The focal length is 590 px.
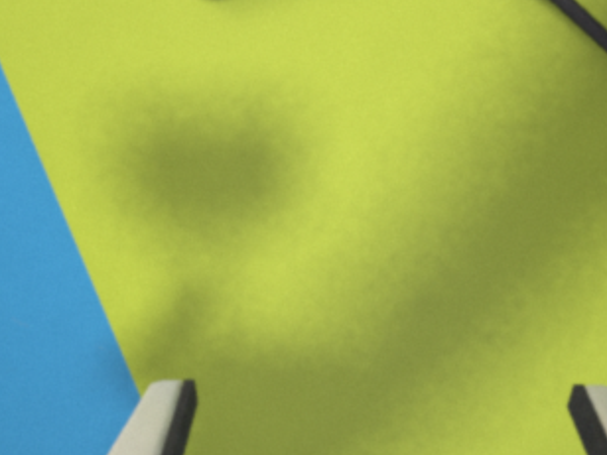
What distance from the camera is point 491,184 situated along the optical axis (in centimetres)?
22.2

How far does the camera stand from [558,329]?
0.256 metres

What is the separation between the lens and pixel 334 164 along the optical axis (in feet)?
0.733

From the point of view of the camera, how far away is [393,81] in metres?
0.205

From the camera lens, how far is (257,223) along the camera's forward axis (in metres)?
0.240

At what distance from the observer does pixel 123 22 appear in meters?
0.203

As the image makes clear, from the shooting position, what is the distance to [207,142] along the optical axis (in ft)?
0.733

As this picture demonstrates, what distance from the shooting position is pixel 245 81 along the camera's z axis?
209 mm

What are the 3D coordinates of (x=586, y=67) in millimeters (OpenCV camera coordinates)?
(98, -55, 196)

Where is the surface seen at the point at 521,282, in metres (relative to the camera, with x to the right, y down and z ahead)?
(0.093, 0.023, 0.245)

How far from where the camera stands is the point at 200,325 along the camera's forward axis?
0.892ft
